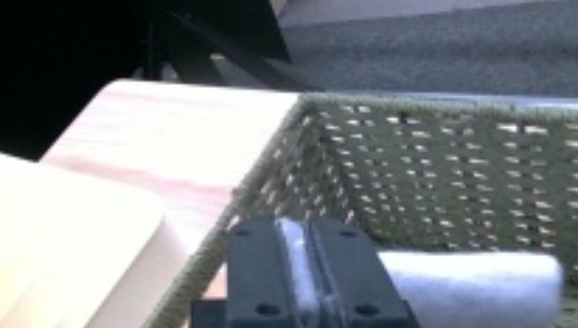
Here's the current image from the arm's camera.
Q1. The surface at (43, 127) and the surface at (531, 155): distance in cm? Digits only.
A1. 144.0

Q2. What's the camera depth reading for the surface at (531, 155) in cm? Digits only.
A2. 27.3

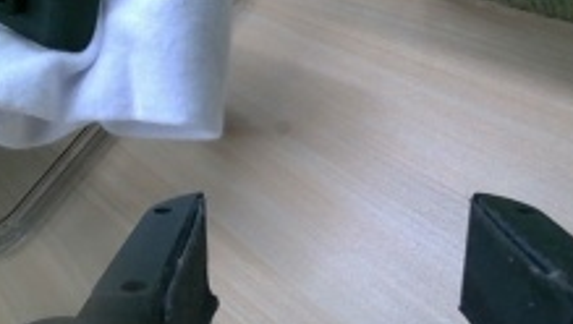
Q3. The surface at (139, 150) and the surface at (412, 84): distance in cm? Digits only.
A3. 11.4

Q4. What's the camera depth reading for the surface at (503, 37) in cm? Digits only.
A4. 19.0

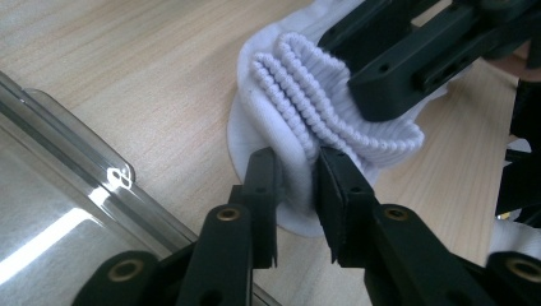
Q5. The surface at (402, 202) and the surface at (264, 202): distance in cm? Digits only.
A5. 9.9

Q6. What's the camera depth reading for the surface at (489, 158) in cm? Digits only.
A6. 18.5

